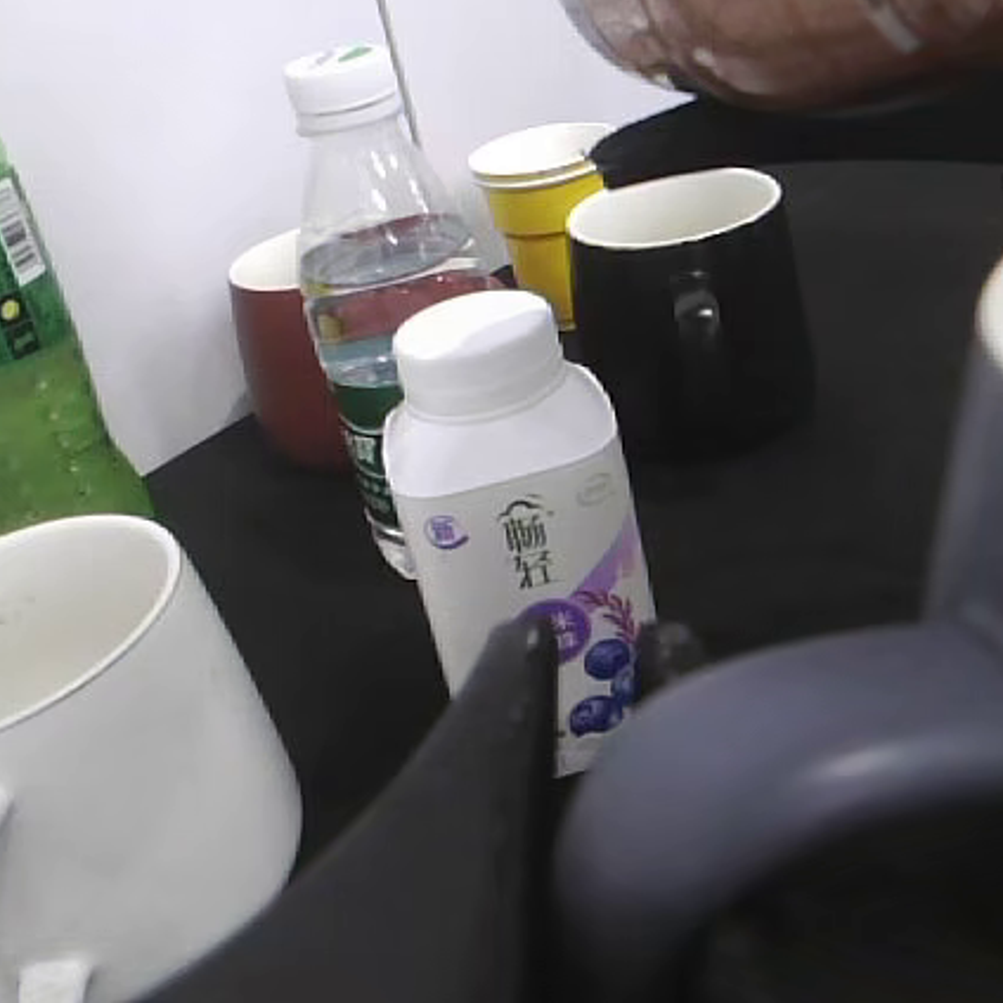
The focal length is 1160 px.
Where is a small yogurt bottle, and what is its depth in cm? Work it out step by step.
Pixel: (507, 507)
Edge pixels: (415, 560), (633, 506)
Size in the image = √((633 - 415)² + (560 - 506)²) = 225 px
Physical size ≈ 5.2 cm
Depth = focal length · physical size / size in the image = 1160 · 5.2 / 225 = 26.8 cm
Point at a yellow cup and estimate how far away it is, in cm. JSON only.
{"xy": [538, 188], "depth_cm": 50.6}
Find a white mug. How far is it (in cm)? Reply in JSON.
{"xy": [20, 741], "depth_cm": 22.0}
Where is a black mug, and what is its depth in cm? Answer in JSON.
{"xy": [682, 308], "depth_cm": 38.8}
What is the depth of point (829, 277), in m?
0.521
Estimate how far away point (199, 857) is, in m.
0.248
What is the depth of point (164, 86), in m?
0.477
